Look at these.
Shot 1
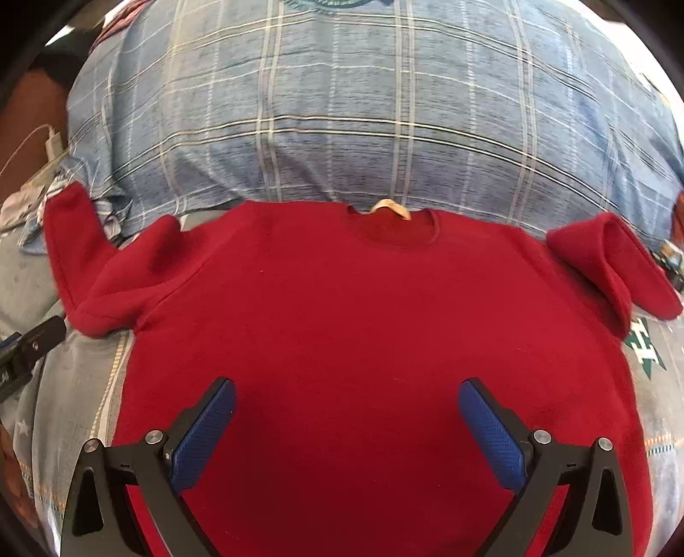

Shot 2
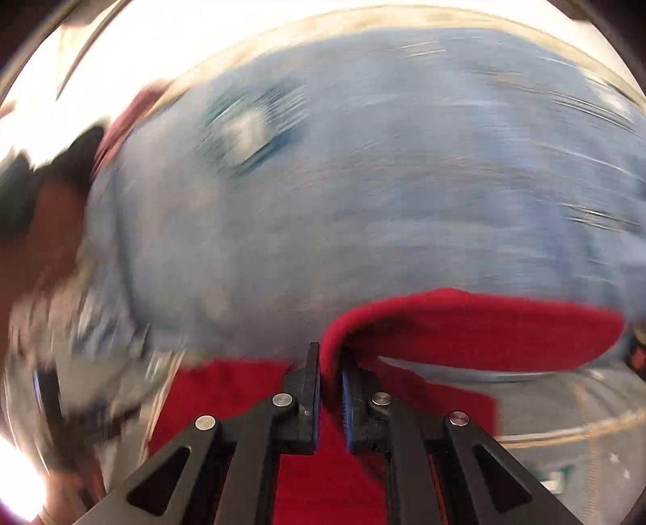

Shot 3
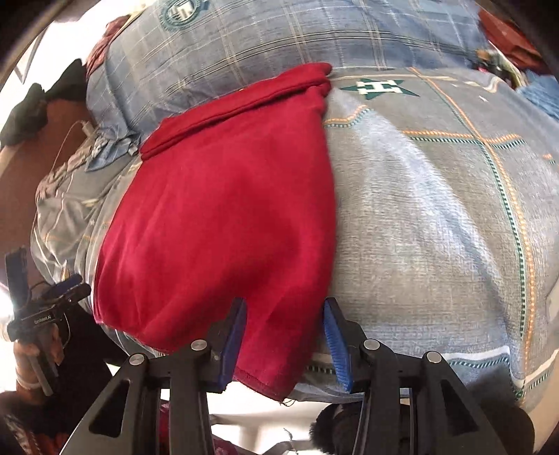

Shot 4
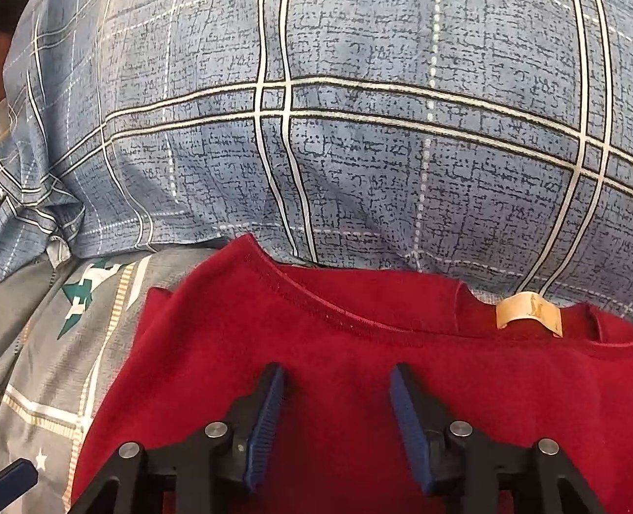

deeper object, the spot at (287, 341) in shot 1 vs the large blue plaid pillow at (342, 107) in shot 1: large blue plaid pillow at (342, 107) in shot 1
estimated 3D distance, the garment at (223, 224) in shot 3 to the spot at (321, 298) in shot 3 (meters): 0.090
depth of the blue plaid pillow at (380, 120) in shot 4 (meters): 0.120
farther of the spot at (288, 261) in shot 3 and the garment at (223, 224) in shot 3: garment at (223, 224) in shot 3
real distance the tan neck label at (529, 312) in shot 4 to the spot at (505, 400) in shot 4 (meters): 0.065
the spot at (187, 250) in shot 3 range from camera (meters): 0.165
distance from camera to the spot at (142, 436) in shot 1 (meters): 0.100
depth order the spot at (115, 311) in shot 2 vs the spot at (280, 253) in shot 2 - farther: spot at (115, 311) in shot 2
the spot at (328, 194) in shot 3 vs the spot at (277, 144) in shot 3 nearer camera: spot at (328, 194) in shot 3
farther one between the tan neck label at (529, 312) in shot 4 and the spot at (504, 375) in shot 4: tan neck label at (529, 312) in shot 4
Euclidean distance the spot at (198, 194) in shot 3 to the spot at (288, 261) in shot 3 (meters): 0.116
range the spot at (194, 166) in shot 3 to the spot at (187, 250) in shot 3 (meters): 0.112
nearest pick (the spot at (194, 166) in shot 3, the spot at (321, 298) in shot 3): spot at (321, 298) in shot 3
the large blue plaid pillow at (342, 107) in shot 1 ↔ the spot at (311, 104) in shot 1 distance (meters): 0.032
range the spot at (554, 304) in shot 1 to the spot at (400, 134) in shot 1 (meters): 0.214
